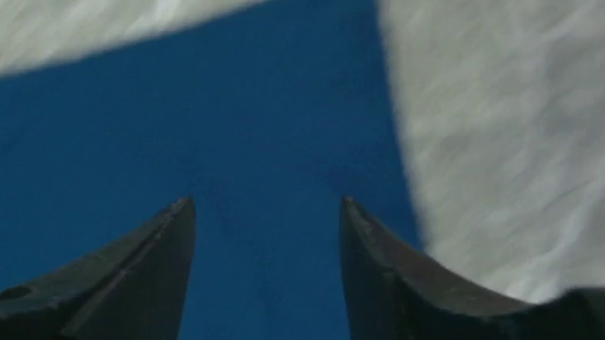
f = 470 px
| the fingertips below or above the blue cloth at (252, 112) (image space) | below |
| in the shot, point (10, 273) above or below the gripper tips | below |
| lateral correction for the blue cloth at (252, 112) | left |
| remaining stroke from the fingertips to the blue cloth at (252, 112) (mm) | 124 |
